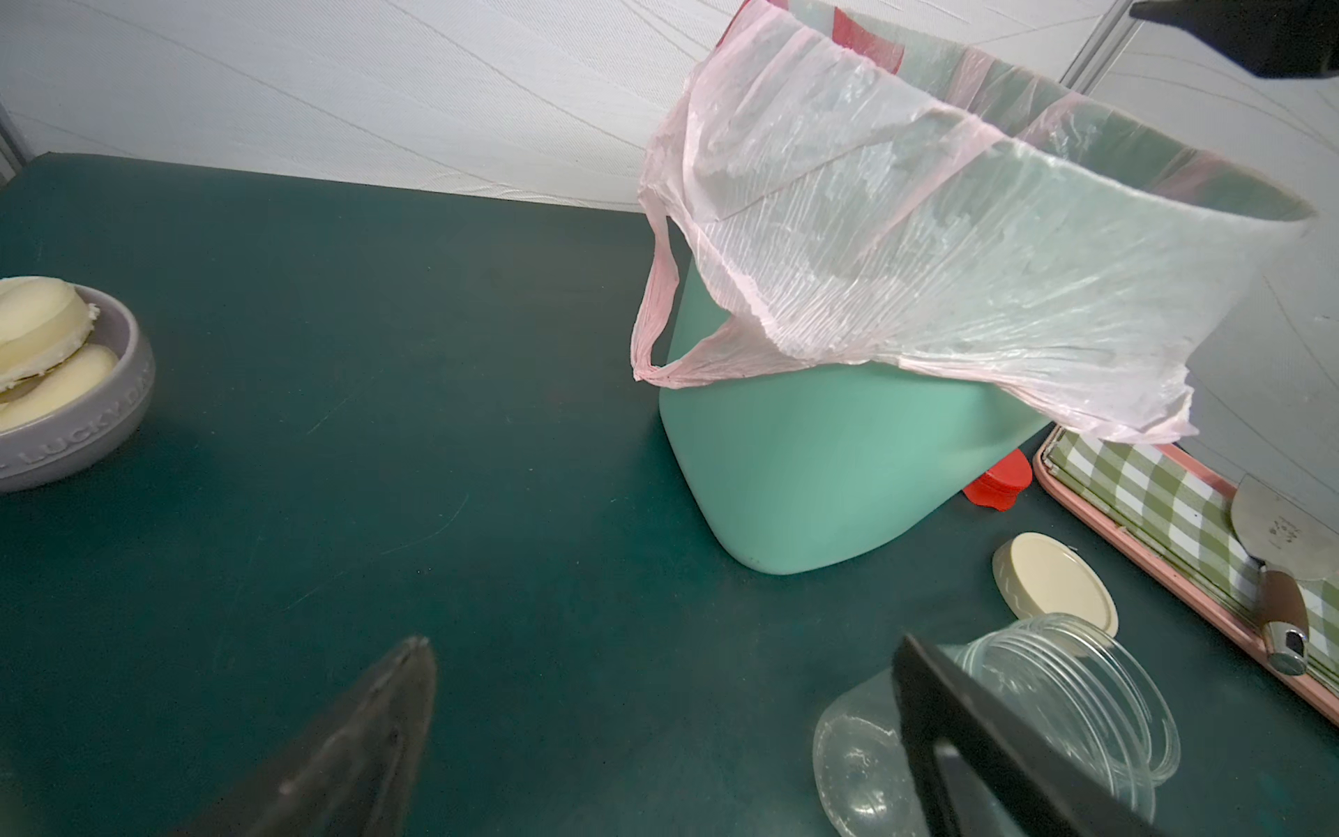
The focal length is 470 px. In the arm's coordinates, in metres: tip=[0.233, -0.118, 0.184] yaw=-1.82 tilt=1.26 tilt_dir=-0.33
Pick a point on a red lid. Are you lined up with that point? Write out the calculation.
Red lid: at (997, 486)
Spot straight below the gripper: (571, 799)
Error right in the picture ≈ 0.333 m
Error up in the picture ≈ 0.202 m
Picture right, in the arm's axes = (cos(yaw), sin(yaw)) = (cos(-1.82), sin(-1.82)) = (-0.247, -0.969)
Picture up, in the arm's axes = (-sin(yaw), cos(yaw)) = (0.969, -0.247)
Move = error right × picture right + error up × picture up = 0.333 × (-0.247, -0.969) + 0.202 × (0.969, -0.247) = (0.113, -0.373) m
Target = tip + move = (0.233, -0.118) + (0.113, -0.373) = (0.346, -0.491) m
Distance to move = √(0.113² + (-0.373)²) = 0.390 m
Lined up (within 0.02 m)? 0.390 ≥ 0.02, so no
